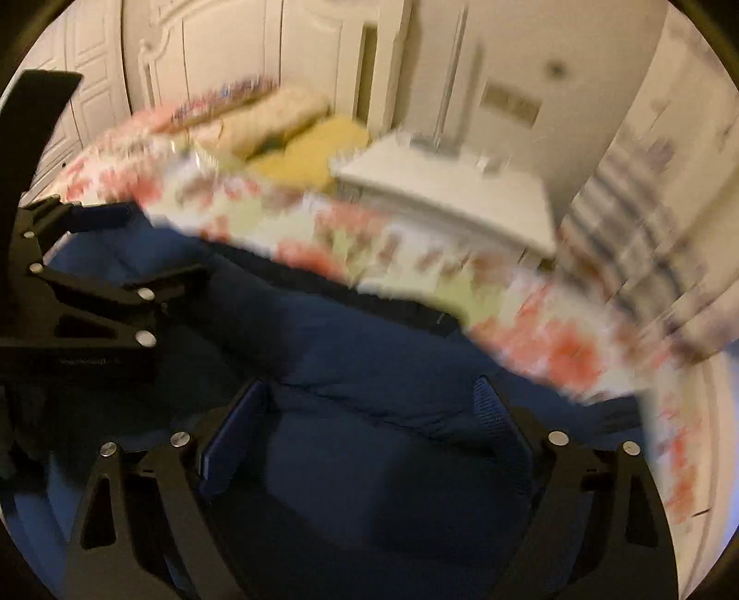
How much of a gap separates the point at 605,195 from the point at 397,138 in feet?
1.991

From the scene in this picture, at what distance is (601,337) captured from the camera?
0.212 meters

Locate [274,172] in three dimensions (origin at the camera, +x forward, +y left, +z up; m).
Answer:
(0.620, 0.240, 0.327)

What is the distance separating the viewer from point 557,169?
0.697m

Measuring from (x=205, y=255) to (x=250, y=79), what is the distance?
0.925 m

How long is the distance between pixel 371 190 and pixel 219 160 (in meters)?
0.359

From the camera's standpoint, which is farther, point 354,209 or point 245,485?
point 354,209

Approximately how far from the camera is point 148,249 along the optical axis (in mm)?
137

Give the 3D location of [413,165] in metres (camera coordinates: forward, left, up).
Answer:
(0.659, -0.107, 0.358)

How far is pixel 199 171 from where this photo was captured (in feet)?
1.022

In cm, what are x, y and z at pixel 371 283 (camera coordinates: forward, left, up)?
(22.1, 0.0, 1.7)

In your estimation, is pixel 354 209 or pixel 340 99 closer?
pixel 354 209

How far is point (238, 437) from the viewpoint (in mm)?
85

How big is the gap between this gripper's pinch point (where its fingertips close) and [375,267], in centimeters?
12.2

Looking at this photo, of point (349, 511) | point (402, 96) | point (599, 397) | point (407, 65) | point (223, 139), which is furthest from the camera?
point (402, 96)

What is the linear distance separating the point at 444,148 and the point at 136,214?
0.805m

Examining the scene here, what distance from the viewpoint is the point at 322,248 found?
0.779 ft

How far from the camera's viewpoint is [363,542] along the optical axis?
0.252ft

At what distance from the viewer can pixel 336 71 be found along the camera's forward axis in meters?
0.702

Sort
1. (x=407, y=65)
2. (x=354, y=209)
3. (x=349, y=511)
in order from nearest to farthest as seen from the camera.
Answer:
(x=349, y=511) → (x=354, y=209) → (x=407, y=65)

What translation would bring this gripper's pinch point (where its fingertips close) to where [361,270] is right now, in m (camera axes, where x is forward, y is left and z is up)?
(0.099, 0.009, 0.065)

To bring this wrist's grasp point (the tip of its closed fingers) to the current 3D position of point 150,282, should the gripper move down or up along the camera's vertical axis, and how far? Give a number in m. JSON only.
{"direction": "up", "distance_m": 0.048}

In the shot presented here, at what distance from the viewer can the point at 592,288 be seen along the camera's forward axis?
54.3 cm

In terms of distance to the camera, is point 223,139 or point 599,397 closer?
point 599,397

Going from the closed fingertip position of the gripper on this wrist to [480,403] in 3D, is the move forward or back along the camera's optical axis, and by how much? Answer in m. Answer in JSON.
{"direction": "back", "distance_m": 0.020}

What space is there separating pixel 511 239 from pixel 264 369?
0.579m

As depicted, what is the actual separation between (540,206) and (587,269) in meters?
0.213
